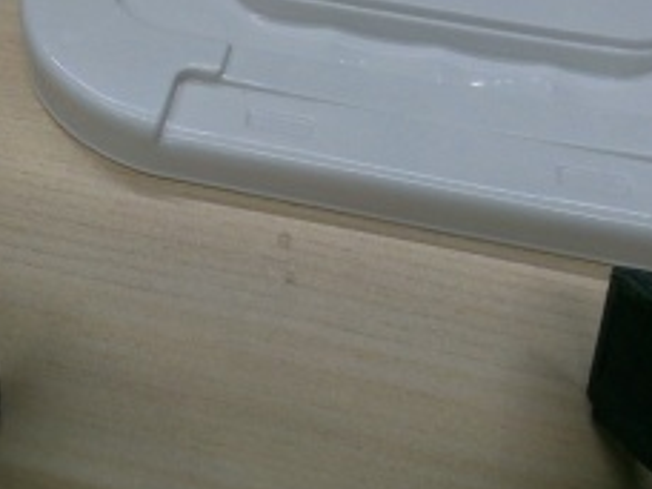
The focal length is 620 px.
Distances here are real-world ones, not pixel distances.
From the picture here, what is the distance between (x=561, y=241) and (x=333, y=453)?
2.04 inches

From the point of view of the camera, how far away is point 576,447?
0.322 feet

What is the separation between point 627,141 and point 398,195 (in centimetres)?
4.1

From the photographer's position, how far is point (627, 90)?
125 millimetres

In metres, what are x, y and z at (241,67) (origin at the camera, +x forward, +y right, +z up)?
(0.111, -0.015, 0.032)

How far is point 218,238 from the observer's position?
10.7 centimetres

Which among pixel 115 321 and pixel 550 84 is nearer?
pixel 115 321

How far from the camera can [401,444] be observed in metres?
0.095

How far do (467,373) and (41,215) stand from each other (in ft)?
0.250

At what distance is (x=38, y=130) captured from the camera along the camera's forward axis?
11.2 centimetres

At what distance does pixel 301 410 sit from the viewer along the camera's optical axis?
0.095 m

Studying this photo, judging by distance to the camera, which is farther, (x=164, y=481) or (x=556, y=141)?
(x=556, y=141)

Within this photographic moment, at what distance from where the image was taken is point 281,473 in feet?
0.296

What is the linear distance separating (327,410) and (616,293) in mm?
42

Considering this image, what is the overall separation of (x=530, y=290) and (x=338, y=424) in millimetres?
40

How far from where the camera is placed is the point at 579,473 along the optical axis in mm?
96

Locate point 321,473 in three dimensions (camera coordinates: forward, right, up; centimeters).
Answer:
(9.1, -0.1, -3.3)

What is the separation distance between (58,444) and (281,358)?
3.6 cm

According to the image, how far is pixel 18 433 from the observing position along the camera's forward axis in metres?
0.087

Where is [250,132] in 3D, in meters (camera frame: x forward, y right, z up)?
(0.105, -0.013, 0.019)

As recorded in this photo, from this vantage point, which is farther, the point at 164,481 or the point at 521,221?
the point at 521,221
